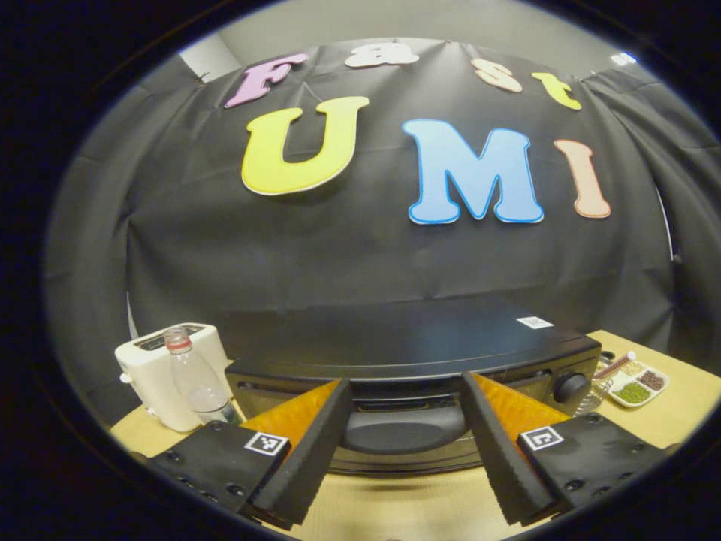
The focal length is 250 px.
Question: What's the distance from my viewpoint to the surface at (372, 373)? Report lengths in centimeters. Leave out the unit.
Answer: 16.6

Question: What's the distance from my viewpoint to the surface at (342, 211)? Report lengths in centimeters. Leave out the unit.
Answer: 51.7

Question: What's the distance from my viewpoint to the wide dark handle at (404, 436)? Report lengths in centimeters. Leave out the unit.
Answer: 10.9

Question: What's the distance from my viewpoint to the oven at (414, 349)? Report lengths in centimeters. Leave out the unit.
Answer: 20.0

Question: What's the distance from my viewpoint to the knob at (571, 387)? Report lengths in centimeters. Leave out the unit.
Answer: 12.3

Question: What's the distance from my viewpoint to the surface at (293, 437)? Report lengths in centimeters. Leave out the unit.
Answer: 7.6

